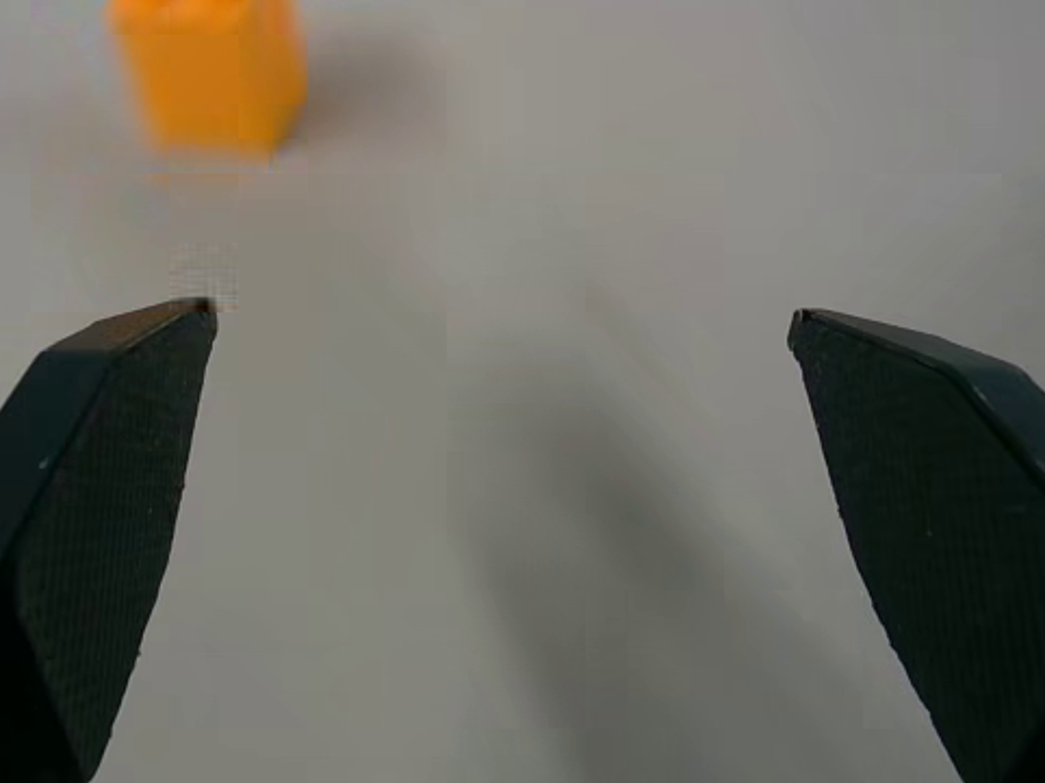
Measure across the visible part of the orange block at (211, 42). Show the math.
True size ≈ 4.0 cm
Edges: (127, 59), (296, 27)
Apparent size = sqrt((296 - 127)^2 + (59 - 27)^2) = 172 px
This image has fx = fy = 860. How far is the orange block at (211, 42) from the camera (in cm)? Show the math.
Depth = focal length * true size / apparent size = 860 * 4.0 / 172 = 20.0 cm
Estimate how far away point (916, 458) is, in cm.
7.8
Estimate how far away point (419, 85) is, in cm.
22.3
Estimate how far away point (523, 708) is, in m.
0.115
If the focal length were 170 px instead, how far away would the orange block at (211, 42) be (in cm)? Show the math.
Depth = focal length * true size / apparent size = 170 * 4.0 / 172 = 4.0 cm
